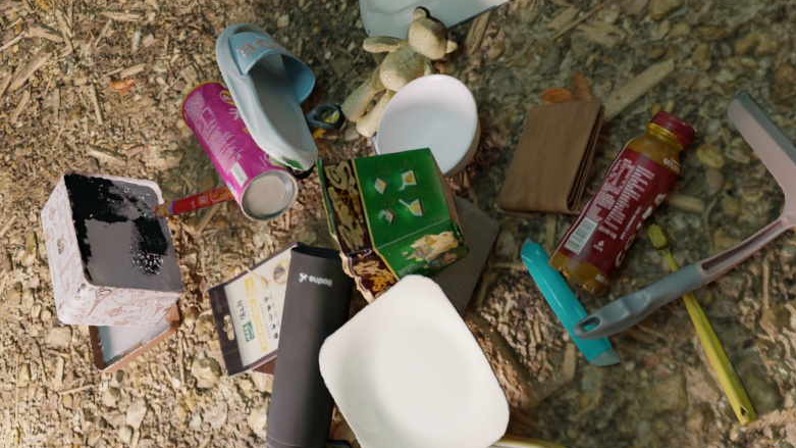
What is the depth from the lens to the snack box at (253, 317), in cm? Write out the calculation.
Edge pixels: (296, 244), (269, 373)
Real size across the line of sight: about 14.6 cm
Apparent size = sqrt((296 - 269)^2 + (373 - 244)^2) = 132 px
Focal length: about 940 px
Depth = focal length * real size / apparent size = 940 * 14.6 / 132 = 104.0 cm
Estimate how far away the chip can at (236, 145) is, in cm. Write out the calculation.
Edge pixels: (189, 91), (283, 213)
Real size across the line of sight: about 18.2 cm
Apparent size = sqrt((283 - 189)^2 + (213 - 91)^2) = 154 px
Depth = focal length * real size / apparent size = 940 * 18.2 / 154 = 111.1 cm
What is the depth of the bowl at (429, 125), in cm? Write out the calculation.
Edge pixels: (386, 106), (480, 136)
Real size across the line of sight: about 10.4 cm
Apparent size = sqrt((480 - 386)^2 + (136 - 106)^2) = 99 px
Depth = focal length * real size / apparent size = 940 * 10.4 / 99 = 98.7 cm
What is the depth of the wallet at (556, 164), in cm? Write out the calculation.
Edge pixels: (572, 101), (534, 212)
Real size across the line of sight: about 11.5 cm
Apparent size = sqrt((572 - 534)^2 + (212 - 101)^2) = 117 px
Depth = focal length * real size / apparent size = 940 * 11.5 / 117 = 92.4 cm
